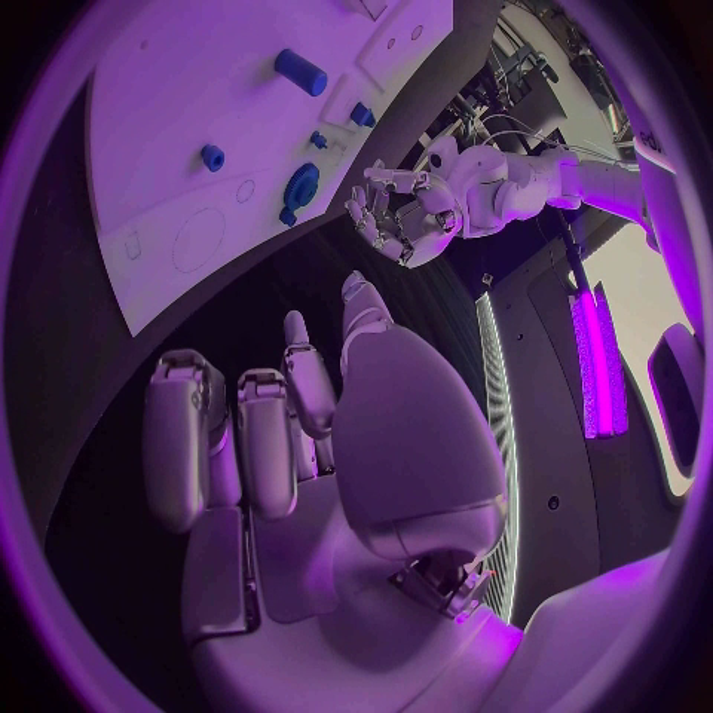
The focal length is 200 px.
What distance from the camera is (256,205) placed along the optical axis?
0.197m

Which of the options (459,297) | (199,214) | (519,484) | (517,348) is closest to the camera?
(199,214)

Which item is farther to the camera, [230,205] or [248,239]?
[248,239]

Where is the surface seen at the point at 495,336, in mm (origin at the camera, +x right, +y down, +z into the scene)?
(1659, -182, 1948)

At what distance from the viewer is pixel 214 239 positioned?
17.2 cm

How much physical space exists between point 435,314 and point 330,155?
142.6 centimetres

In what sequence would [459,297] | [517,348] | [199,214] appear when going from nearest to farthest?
[199,214]
[517,348]
[459,297]

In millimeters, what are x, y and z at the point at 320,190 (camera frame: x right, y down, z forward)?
(-55, -236, 309)

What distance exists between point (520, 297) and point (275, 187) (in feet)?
9.315

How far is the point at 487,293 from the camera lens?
2479mm

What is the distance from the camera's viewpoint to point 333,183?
326mm

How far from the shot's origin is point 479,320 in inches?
92.95

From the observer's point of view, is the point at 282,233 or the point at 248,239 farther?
the point at 282,233

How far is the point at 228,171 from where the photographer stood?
125 millimetres

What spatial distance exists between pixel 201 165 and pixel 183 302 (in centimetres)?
15.3

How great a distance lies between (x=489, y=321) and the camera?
2189 millimetres

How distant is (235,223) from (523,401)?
1924mm

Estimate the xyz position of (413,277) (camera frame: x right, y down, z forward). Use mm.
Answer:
(482, -488, 1451)

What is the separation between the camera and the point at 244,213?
0.187 metres

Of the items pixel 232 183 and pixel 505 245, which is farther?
pixel 505 245

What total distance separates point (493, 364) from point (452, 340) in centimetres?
70.3

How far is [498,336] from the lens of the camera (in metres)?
1.918
